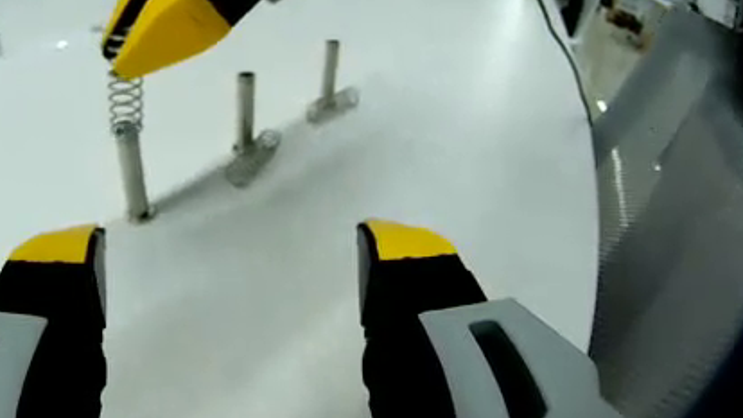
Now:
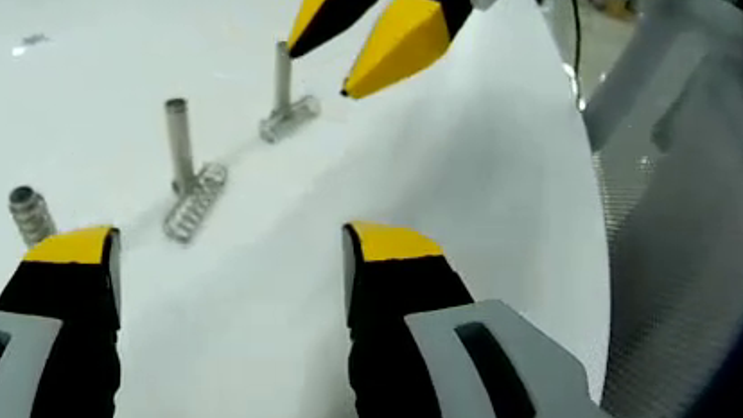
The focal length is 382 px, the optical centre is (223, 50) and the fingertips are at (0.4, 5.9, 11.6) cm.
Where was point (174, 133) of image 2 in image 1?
[242, 101]
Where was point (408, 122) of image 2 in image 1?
[436, 121]
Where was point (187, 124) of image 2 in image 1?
[253, 95]
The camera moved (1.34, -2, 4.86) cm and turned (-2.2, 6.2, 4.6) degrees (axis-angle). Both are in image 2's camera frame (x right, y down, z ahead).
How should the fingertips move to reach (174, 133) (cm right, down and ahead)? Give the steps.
Match in image 1: (242, 101)
Lens distortion: small
With the camera's turn undone = (242, 101) rotated by (2.2, -6.2, -4.6) degrees = (204, 86)
Shift in y = 86 − 133 = -47 px
Pixels from centre = 86 − 50 = 36 px
Depth = (focal length × move down − pixels from centre × move ahead) / shift = (382 × (-2) − 36 × 4.86) / (-47) = (-764 − 174.96) / (-47) = -938.96 / (-47) = 20.0 cm
Right of the camera ≈ -2.6 cm
Down from the camera ≈ 4.5 cm
From the fingertips = (right, down, depth) − fingertips = (-2.6, 4.5, 20.0) − (0.4, 5.9, 11.6) = (-3.0, -1.4, 8.4) cm
Between the fingers? no
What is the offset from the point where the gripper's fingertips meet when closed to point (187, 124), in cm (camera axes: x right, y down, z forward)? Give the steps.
Match in image 1: (253, 95)
Lens distortion: small
With the camera's turn undone = (253, 95) rotated by (2.2, -6.2, -4.6) degrees = (215, 79)
Shift in y = 79 − 124 = -45 px
Pixels from centre = 79 − 50 = 29 px
Depth = (focal length × move down − pixels from centre × move ahead) / shift = (382 × (-2) − 29 × 4.86) / (-45) = (-764 − 140.94) / (-45) = -904.94 / (-45) = 20.1 cm
Right of the camera = (x − centre x) × depth / focal length = (187 − 223) × 20.1 / 382 = -1.9 cm
Down from the camera = (y − centre y) × depth / focal length = (124 − 50) × 20.1 / 382 = 3.9 cm
From the fingertips = (right, down, depth) − fingertips = (-1.9, 3.9, 20.1) − (0.4, 5.9, 11.6) = (-2.3, -2.0, 8.5) cm
Between the fingers? no
